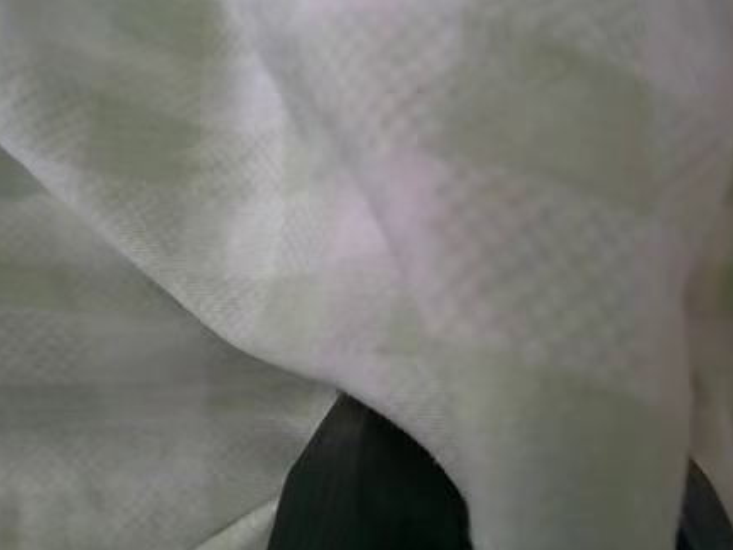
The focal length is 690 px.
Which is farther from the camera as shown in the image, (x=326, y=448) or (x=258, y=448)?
(x=258, y=448)

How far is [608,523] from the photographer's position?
6.1 centimetres

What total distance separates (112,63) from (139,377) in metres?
0.036

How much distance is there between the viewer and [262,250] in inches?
3.02

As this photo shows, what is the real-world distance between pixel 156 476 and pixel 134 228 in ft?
0.098

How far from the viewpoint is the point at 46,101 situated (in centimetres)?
7.4

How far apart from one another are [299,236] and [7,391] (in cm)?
3.7

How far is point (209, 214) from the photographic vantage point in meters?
0.080

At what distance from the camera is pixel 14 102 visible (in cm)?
7.3

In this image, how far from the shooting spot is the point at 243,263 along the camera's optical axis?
0.078 meters

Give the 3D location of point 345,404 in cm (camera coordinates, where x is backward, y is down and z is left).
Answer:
(-6.7, 1.3, 0.2)

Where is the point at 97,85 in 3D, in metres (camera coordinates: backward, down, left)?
(-0.077, -0.021, 0.029)

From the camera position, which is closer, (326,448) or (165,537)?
(326,448)

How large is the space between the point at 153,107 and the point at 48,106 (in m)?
0.011

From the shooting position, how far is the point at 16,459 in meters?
0.080

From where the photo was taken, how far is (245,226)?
7.8cm

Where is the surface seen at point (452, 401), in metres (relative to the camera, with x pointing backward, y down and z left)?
(-0.061, 0.011, -0.008)

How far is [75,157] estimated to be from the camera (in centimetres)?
7.5

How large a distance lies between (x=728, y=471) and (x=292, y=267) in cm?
6.5
